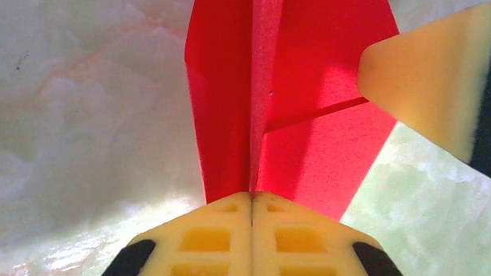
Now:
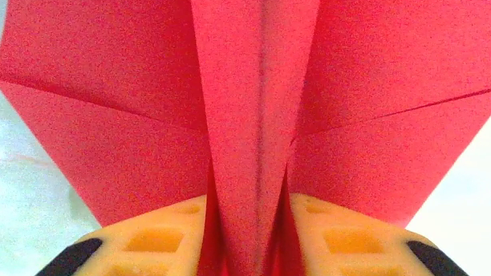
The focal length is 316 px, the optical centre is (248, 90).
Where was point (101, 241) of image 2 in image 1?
on the gripper
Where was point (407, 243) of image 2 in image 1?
on the gripper
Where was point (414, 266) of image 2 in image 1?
on the gripper
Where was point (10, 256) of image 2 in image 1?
out of view
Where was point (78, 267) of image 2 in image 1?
on the gripper
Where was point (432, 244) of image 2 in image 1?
on the gripper
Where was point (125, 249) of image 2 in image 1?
on the gripper
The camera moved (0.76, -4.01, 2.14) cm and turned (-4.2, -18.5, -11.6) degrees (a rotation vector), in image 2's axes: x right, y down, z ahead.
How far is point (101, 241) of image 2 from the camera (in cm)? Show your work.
Same point in image 1: it moves with the camera, so can't triangulate
Depth by eye: about 6.3 cm
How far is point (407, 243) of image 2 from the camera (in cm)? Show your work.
Same point in image 1: it moves with the camera, so can't triangulate
Depth by eye: about 6.2 cm
